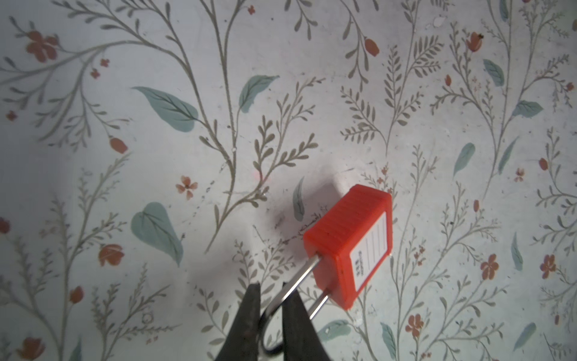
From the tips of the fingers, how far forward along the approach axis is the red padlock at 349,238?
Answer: That'd be 0.2 inches.
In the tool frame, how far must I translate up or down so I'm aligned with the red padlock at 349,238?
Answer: Go 1.1 inches up.
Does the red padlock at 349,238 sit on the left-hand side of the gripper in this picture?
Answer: No
